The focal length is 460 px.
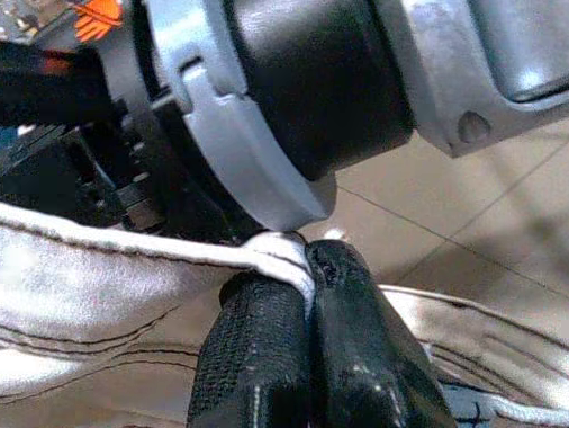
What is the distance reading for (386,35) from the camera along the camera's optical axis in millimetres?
85

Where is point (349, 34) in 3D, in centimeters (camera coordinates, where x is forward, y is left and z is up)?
(8.3, -1.1, 3.2)

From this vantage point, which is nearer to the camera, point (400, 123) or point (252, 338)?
point (252, 338)

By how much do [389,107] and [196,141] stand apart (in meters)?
0.04

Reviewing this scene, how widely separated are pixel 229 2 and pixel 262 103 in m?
0.02

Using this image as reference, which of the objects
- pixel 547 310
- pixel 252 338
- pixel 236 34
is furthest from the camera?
pixel 547 310

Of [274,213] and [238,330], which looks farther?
[274,213]

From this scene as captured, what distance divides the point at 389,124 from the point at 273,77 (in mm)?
25

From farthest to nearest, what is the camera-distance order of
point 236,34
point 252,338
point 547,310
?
1. point 547,310
2. point 236,34
3. point 252,338

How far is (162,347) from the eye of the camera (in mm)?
96

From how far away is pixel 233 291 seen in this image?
0.07 m

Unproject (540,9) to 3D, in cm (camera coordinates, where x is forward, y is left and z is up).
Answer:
(7.1, -3.9, 3.1)

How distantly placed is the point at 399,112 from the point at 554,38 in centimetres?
2.8

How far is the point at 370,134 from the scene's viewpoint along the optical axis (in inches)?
3.71

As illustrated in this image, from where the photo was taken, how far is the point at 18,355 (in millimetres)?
92

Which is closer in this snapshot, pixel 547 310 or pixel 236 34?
pixel 236 34

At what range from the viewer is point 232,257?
0.238ft

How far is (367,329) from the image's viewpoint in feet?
0.21

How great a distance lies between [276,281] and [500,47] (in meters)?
0.05

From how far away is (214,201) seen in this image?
0.10 metres

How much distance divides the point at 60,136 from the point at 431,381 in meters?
0.09

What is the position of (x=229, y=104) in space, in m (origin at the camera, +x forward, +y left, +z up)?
(0.085, 0.010, 0.020)

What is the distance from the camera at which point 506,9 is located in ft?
0.24
